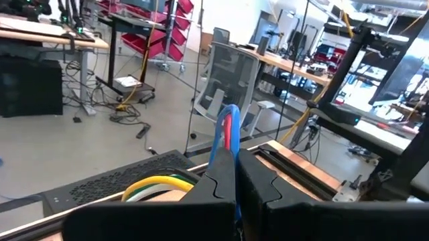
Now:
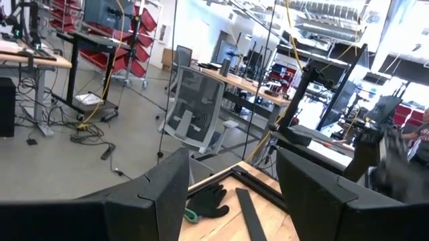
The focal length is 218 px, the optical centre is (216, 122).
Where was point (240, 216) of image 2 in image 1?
hidden
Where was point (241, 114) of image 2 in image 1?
[281, 98]
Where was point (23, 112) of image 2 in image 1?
[71, 93]
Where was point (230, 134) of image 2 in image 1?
[267, 118]
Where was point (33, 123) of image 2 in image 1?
[78, 103]
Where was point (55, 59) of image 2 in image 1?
[93, 41]
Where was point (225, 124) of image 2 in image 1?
[259, 104]
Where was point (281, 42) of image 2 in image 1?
[329, 19]
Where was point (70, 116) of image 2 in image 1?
[111, 97]
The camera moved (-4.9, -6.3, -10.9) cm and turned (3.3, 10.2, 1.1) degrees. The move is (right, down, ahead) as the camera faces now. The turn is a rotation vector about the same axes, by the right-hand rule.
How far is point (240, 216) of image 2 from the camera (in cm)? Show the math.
Match in image 1: hidden, so can't triangulate
Estimated depth ≈ 71.2 cm
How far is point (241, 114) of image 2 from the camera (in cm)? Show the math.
Match in image 1: (281, 98)
Lens distortion: small
Corrected for the turn = (281, 98) rotated by (-3.3, -10.2, -1.1) degrees = (240, 110)
Parallax in y = 110 - 114 = -4 px, too small to triangulate
Estimated depth ≈ 371.0 cm
